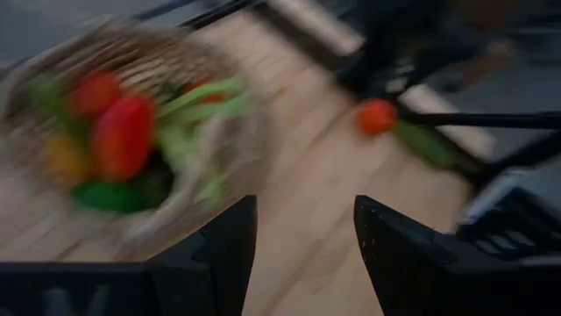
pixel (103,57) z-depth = 38.9 cm
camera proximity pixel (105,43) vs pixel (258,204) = pixel (105,43)
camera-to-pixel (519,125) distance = 52.4 cm
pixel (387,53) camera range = 59.8 cm
